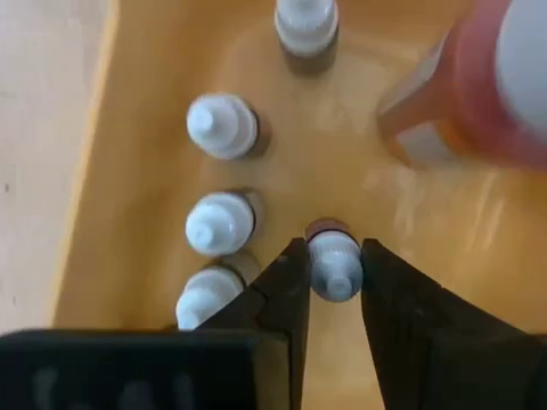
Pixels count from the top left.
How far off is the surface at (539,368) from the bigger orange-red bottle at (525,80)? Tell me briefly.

Roughly 3.4cm.

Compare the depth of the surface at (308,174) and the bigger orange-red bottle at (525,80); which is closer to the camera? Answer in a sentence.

It's the bigger orange-red bottle at (525,80).

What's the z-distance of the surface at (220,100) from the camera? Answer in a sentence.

It's 9.8cm away.

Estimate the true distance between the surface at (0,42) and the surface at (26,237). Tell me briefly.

Estimated: 7.7cm.

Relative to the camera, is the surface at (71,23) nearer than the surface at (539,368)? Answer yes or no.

No

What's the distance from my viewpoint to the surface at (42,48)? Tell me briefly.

14.7cm, roughly.

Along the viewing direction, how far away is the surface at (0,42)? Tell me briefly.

Close to 14.9cm.

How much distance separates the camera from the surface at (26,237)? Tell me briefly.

Roughly 15.6cm.

